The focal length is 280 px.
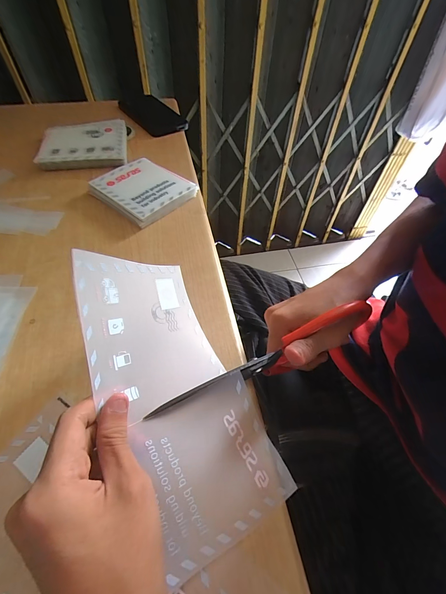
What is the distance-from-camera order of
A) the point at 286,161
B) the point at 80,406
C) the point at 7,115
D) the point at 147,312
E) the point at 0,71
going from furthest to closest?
the point at 286,161 > the point at 0,71 > the point at 7,115 > the point at 147,312 > the point at 80,406

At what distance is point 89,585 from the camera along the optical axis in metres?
0.12

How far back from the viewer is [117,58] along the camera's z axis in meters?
0.71

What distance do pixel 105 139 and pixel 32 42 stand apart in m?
0.48

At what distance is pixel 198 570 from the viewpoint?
0.557 ft

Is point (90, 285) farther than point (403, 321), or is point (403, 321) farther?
point (403, 321)

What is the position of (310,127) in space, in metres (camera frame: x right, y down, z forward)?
(0.303, -0.586, 0.964)

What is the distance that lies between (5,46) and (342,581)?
1.10m

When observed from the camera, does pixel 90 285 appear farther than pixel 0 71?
No

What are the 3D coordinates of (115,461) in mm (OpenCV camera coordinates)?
(-63, 97, 165)

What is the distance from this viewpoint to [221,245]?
4.636 ft

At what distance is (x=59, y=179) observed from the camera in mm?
404

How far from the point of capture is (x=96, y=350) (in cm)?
18.7

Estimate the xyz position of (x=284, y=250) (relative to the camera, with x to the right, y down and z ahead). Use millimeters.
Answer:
(307, -233, 1403)

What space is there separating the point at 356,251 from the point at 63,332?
1.48 meters

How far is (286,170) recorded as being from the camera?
1.10 m

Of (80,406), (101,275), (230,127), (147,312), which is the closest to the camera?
(80,406)

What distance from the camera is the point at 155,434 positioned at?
197mm

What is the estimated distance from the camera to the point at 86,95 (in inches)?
29.86

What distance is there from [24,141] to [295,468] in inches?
25.94

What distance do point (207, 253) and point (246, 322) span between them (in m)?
0.20

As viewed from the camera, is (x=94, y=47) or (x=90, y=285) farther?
(x=94, y=47)

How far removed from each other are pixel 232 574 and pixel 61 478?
0.12 m
